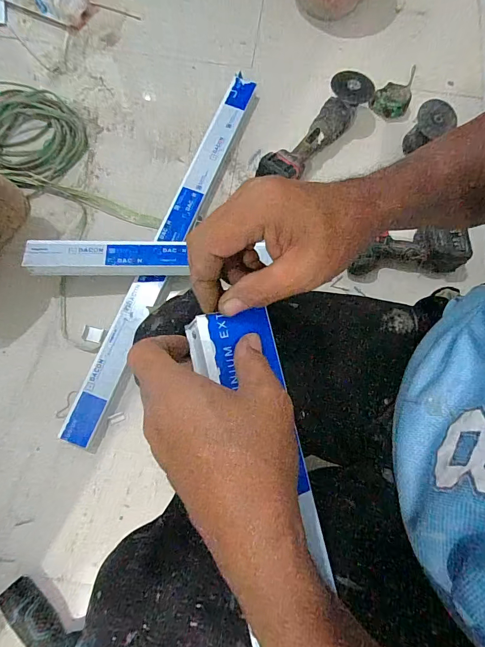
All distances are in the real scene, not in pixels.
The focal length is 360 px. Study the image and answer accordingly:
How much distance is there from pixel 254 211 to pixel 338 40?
106.5 cm

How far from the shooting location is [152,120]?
0.890 metres

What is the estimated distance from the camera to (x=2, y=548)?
0.646 metres

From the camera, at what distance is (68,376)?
0.722 meters

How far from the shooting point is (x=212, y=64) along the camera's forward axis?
3.101ft

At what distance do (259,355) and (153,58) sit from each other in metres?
0.992

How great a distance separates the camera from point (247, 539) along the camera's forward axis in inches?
6.93

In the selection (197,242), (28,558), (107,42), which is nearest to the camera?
(197,242)

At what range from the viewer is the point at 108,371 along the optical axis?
2.288 feet

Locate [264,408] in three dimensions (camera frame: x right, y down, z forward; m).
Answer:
(0.013, 0.049, 0.205)

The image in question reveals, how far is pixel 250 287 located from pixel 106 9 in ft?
3.612

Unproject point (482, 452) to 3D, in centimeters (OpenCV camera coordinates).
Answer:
(14.5, 7.8, 21.6)

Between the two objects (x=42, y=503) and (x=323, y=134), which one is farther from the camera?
(x=323, y=134)

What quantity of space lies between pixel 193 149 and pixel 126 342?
1.595 feet

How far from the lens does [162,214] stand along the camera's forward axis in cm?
81.5

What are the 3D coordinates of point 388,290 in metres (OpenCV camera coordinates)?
(0.332, -0.075, 0.810)

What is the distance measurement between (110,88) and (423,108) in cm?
73.9

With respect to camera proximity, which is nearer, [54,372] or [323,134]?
[54,372]

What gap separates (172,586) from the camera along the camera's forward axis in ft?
0.922

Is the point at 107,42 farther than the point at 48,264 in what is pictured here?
Yes

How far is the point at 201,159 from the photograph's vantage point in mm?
810

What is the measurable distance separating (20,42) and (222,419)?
3.970 ft

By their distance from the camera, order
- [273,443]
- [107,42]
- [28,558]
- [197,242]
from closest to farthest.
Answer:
[273,443], [197,242], [28,558], [107,42]
